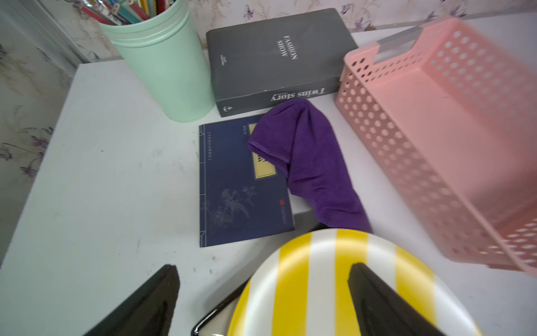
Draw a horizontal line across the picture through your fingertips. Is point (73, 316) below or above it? below
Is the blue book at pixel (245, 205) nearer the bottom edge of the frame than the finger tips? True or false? false
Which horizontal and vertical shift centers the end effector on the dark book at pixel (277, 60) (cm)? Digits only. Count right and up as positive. 2.1, 9.4
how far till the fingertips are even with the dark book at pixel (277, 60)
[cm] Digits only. 31.8
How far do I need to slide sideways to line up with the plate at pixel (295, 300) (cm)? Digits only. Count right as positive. 3.5
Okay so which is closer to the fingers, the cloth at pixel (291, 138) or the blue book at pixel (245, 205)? blue book
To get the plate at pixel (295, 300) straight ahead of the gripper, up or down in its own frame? down
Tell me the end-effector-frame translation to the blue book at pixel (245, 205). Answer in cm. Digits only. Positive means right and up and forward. -2.9, -8.0, 15.2
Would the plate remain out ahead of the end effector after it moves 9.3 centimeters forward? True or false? false
